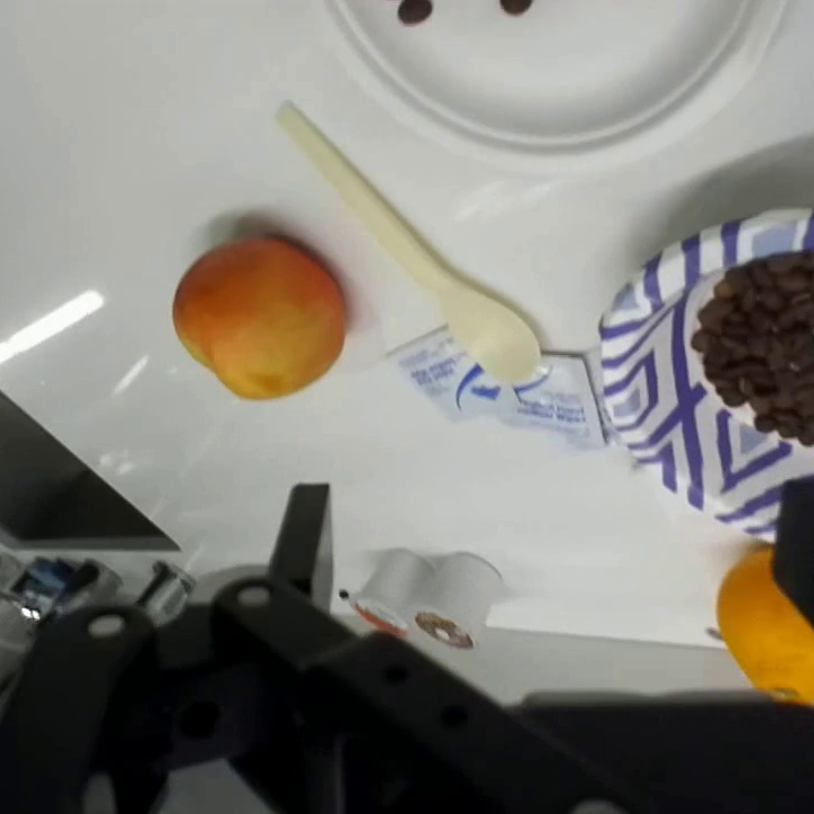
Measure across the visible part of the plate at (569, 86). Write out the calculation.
Actual size ~ 12.1 cm
Opposite edges: (366, 85), (743, 85)
Size in the image = 743 - 366 = 377 px
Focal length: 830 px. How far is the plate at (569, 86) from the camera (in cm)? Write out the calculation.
Distance from the camera = focal length * actual size / size in the image = 830 * 12.1 / 377 = 26.6 cm
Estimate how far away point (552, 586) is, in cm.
52.0
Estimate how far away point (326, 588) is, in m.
0.14
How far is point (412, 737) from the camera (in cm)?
8.2
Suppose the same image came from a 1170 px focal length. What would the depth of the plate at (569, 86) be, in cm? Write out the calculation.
Distance from the camera = focal length * actual size / size in the image = 1170 * 12.1 / 377 = 37.6 cm
